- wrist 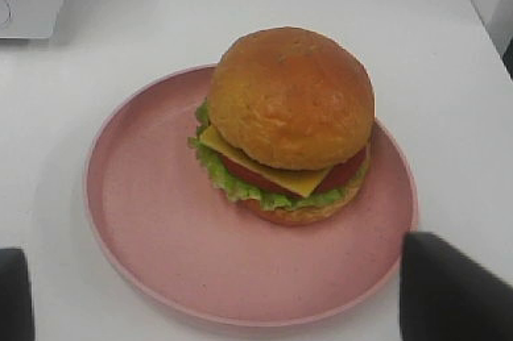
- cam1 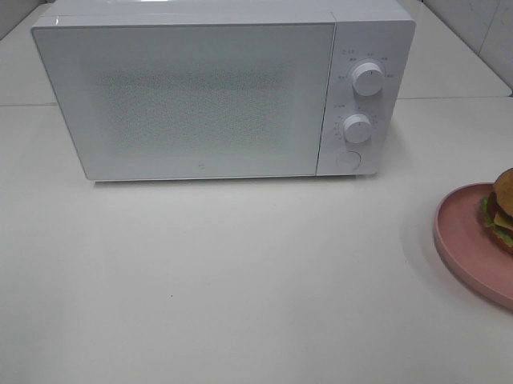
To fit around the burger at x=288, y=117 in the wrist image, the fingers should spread 10.6 centimetres.
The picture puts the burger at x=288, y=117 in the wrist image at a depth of 35.0 centimetres.
